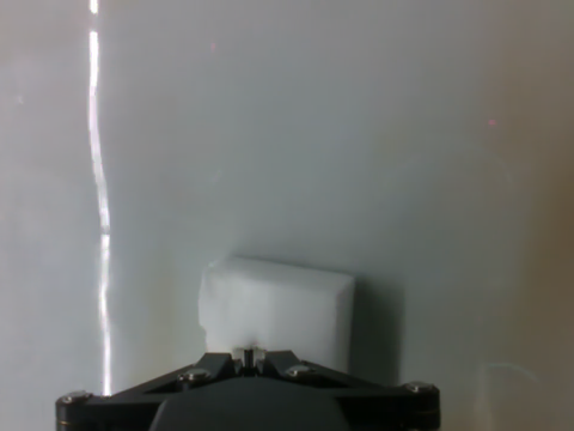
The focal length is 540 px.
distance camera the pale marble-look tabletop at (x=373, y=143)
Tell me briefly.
The pale marble-look tabletop at (x=373, y=143) lies at roughly 24.6 cm from the camera.

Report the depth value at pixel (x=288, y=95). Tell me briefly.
From where the picture was taken, pixel (x=288, y=95) is about 25.2 cm away.

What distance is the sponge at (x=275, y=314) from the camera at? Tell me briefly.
The depth of the sponge at (x=275, y=314) is 23.6 cm.

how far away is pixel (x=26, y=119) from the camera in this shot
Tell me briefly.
From where the picture was taken, pixel (x=26, y=119) is about 29.2 cm away.

